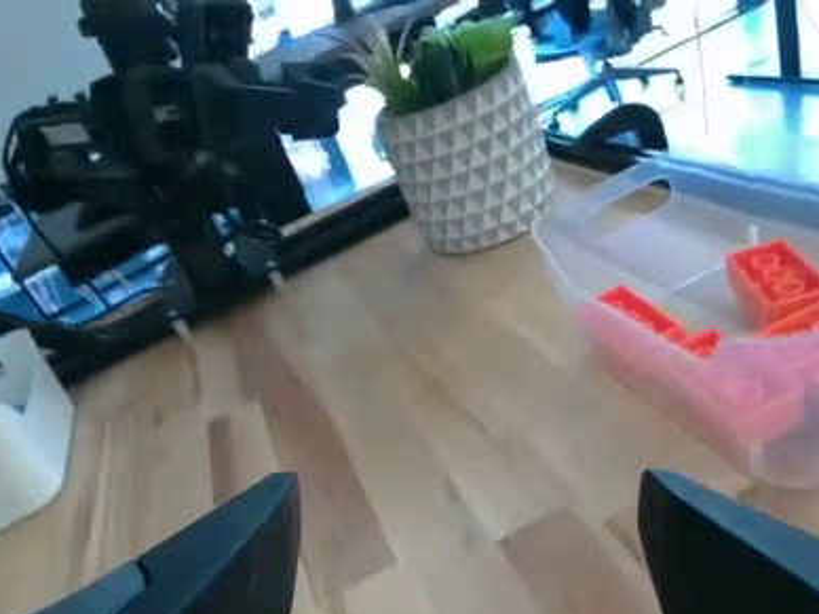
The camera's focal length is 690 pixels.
Relative to where the hand is now, is the orange block located at [775, 283] left or right?
a: right b: left
Answer:
a: right
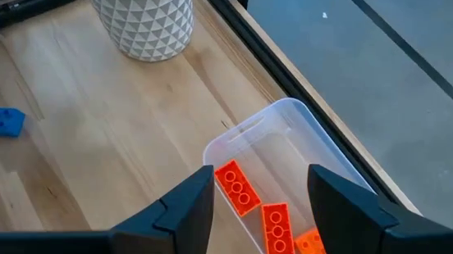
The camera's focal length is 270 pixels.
Relative to where the hand is now, is the orange block located at [238, 189] left or right?
a: left b: right
Answer:
a: left
